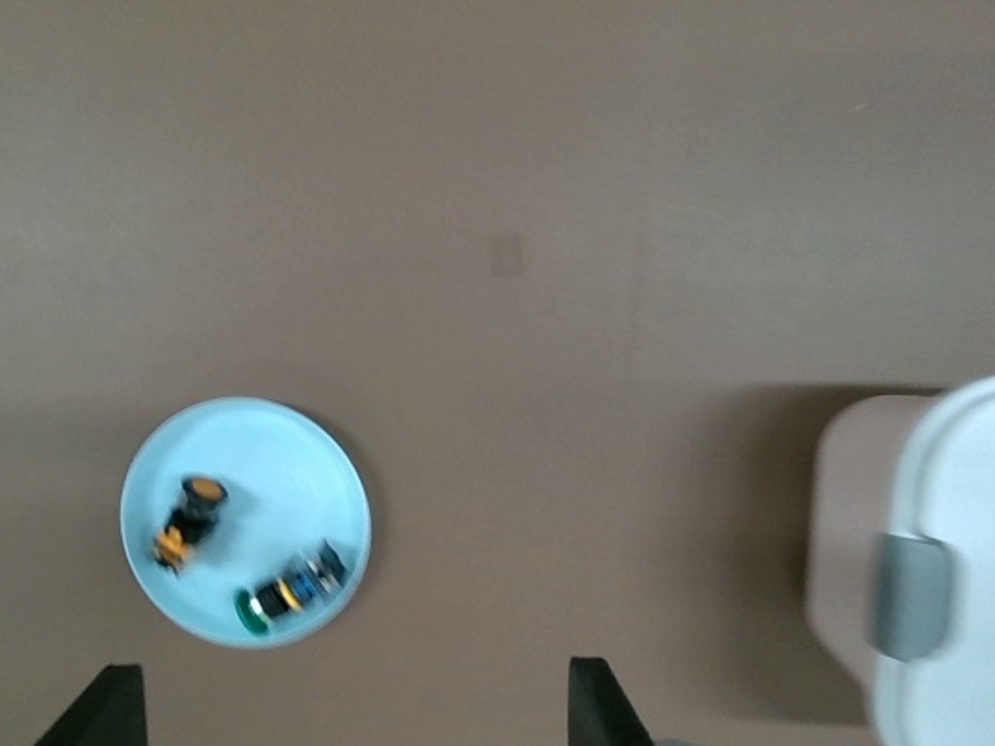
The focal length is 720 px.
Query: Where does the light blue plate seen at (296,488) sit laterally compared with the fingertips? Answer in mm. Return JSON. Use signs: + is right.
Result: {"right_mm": -73}
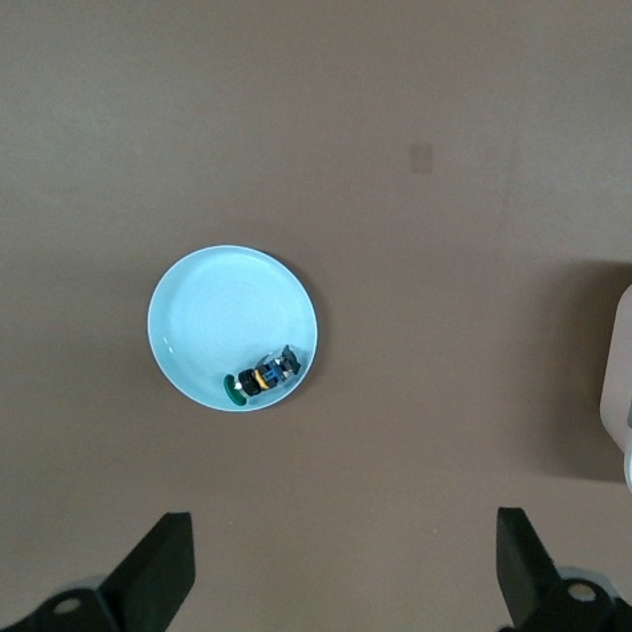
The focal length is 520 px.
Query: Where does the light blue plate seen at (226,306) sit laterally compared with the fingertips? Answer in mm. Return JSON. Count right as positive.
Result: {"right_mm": -160}
